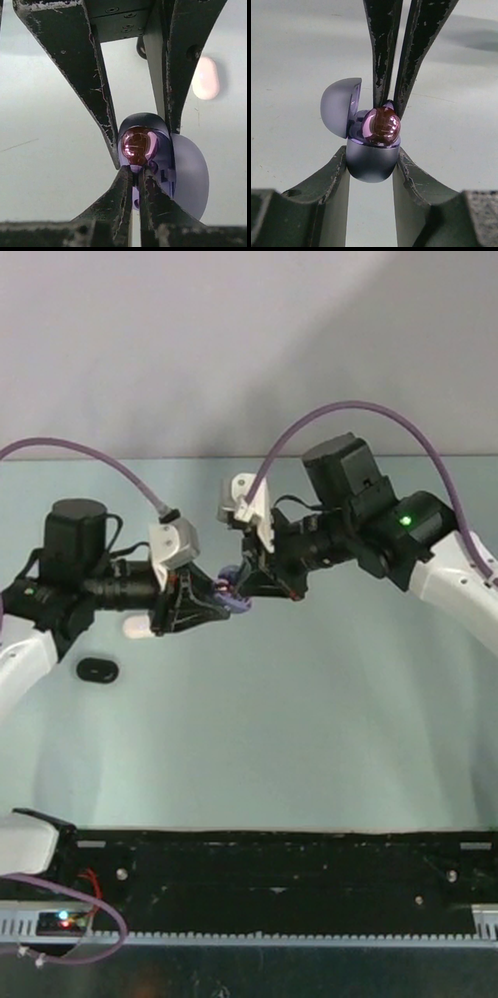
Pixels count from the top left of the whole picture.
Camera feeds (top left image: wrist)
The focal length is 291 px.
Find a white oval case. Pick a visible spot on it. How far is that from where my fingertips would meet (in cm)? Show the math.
Where the fingertips would meet: pixel (136, 172), depth ≈ 14.9 cm
White oval case: pixel (205, 79), depth ≈ 42.0 cm
Forward = object depth - fingertip depth = 42.0 - 14.9 = 27.1 cm
Right of the fingertips ≈ 9.9 cm
Down from the fingertips ≈ -10.4 cm
Straight-line distance = √(forward² + right² + down²) = √(27.1² + 9.9² + (-10.4)²) = 30.7 cm
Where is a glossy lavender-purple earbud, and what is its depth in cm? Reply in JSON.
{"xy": [138, 145], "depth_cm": 13.9}
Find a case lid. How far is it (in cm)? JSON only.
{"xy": [191, 172], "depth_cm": 14.7}
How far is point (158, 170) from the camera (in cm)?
14.6
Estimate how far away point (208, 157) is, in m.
0.422
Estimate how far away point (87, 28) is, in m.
0.105
